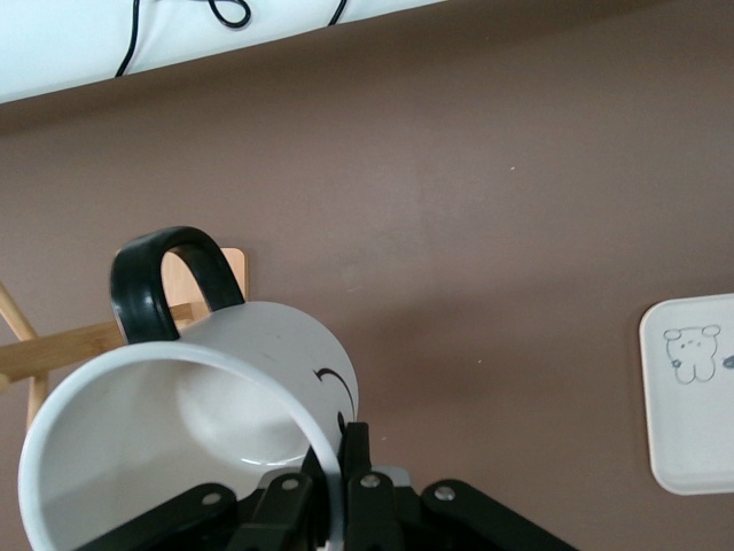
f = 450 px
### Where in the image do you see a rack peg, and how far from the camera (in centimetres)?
<57, 350>, 32.0 centimeters

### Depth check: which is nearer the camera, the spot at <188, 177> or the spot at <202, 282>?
I'd say the spot at <202, 282>.

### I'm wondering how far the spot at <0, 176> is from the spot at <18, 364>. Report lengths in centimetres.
38.8 centimeters or so.

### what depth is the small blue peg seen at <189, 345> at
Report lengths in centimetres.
I can't spot any small blue peg.

